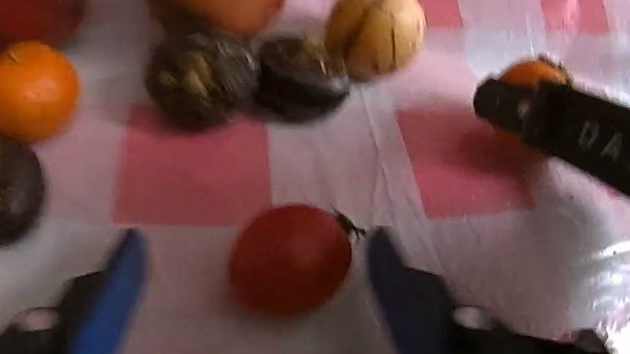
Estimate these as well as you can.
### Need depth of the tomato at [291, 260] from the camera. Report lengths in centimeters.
I'd estimate 10.9 cm.

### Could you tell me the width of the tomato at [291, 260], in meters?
0.033 m

